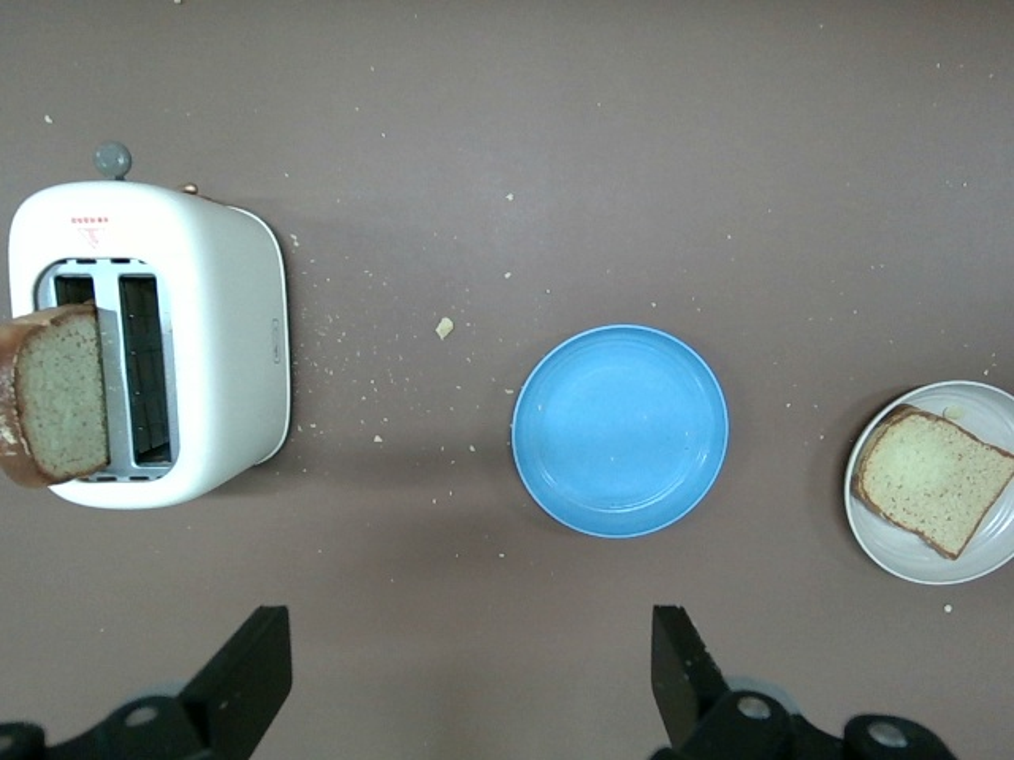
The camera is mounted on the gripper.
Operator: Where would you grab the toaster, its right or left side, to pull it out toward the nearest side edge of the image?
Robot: Left.
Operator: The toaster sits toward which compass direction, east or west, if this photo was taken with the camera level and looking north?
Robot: West.
